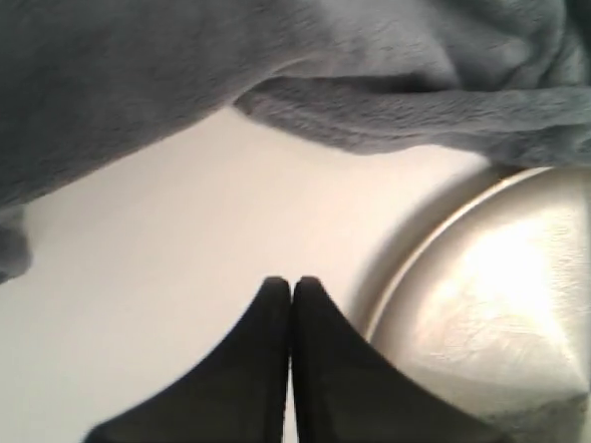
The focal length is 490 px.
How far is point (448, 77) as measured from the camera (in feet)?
0.697

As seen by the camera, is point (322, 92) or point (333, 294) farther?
point (333, 294)

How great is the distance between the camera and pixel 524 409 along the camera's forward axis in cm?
27.2

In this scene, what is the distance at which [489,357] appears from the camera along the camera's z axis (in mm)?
265

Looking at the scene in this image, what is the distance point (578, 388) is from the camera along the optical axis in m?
0.272

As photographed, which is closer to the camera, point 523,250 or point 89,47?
point 89,47

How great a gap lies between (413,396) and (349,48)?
132 millimetres

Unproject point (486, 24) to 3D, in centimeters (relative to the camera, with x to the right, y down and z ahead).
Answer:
(8.3, -8.6, 21.5)

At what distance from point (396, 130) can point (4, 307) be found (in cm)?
19.7

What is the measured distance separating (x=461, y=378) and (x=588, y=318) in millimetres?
73

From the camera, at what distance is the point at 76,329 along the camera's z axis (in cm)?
24.0

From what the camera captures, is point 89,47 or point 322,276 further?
point 322,276

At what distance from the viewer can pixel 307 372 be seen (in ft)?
0.265

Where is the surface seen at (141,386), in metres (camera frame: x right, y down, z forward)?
(-0.076, 0.082, 0.250)

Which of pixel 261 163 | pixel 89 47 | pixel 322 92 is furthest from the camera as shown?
pixel 261 163

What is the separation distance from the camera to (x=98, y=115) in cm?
16.2

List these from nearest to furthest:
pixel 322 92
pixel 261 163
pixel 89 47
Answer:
pixel 89 47 → pixel 322 92 → pixel 261 163

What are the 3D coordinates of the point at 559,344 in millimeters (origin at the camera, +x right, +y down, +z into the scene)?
(137, 64, 266)

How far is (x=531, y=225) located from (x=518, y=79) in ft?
0.239

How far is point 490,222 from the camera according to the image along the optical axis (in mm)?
244

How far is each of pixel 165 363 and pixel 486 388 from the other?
0.167 metres

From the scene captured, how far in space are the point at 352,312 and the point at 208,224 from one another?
85 millimetres

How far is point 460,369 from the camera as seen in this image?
0.265m
